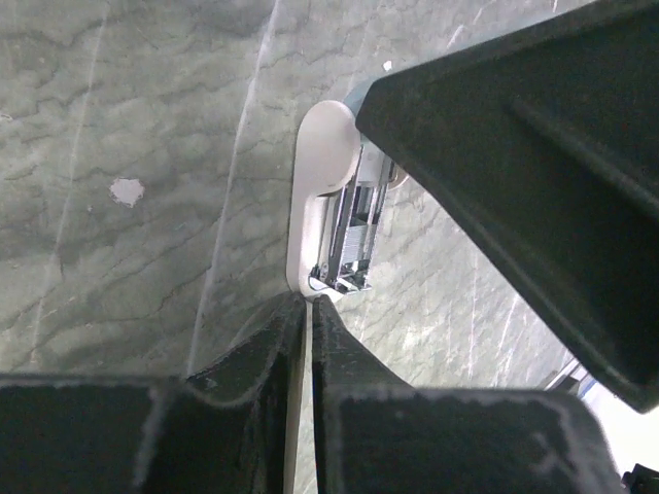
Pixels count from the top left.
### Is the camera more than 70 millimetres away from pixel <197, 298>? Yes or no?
Yes.

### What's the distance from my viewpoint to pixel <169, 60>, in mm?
106 millimetres.

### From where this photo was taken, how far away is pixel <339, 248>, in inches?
5.4 inches.

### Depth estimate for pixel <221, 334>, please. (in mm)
136 millimetres.

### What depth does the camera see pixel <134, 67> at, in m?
0.101 metres.

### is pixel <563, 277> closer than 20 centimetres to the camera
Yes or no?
Yes.

